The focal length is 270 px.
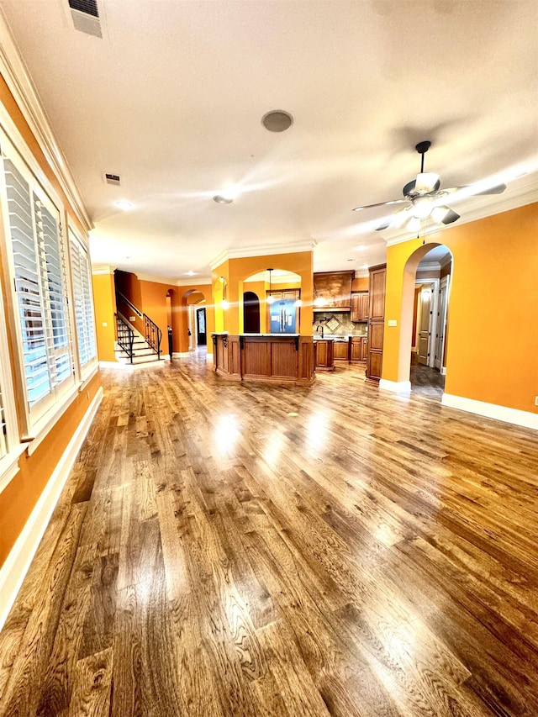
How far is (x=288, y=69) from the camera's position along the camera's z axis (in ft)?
5.82

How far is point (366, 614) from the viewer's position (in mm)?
1227

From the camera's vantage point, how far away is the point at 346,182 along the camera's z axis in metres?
3.23

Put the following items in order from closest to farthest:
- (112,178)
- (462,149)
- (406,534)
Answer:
(406,534) → (462,149) → (112,178)

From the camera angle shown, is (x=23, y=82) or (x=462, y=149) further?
(x=462, y=149)

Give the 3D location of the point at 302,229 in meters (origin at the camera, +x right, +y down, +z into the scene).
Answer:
(0.60, -2.31, 4.94)

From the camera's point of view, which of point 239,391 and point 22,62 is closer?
point 22,62

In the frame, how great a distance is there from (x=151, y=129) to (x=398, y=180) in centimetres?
263

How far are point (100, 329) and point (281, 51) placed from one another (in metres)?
8.45

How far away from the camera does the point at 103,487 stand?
2.24 meters

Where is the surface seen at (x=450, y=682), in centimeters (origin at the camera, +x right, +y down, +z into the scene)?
(65, 116, 98)

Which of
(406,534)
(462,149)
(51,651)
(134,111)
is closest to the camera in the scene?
(51,651)

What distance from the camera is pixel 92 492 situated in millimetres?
2164

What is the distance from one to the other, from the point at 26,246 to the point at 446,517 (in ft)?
10.8

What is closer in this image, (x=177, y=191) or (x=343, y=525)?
(x=343, y=525)

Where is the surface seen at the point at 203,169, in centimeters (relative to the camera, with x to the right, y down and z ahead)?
(-70, -200, 291)

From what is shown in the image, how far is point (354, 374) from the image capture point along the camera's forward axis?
7141mm

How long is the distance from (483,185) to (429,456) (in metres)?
2.69

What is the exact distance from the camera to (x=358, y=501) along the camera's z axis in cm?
202

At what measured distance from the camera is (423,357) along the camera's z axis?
920cm

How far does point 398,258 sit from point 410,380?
2695 millimetres

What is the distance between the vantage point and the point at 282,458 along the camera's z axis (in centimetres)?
267

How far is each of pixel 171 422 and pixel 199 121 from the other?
3228 millimetres
